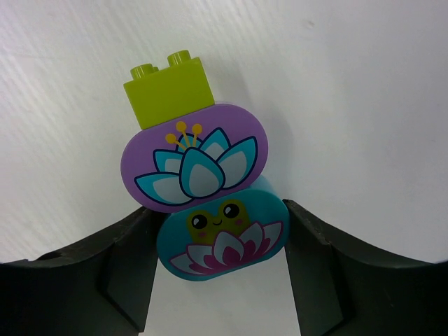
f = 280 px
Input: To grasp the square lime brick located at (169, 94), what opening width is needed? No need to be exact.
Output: 2 cm
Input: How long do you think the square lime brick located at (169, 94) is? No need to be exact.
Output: 3 cm
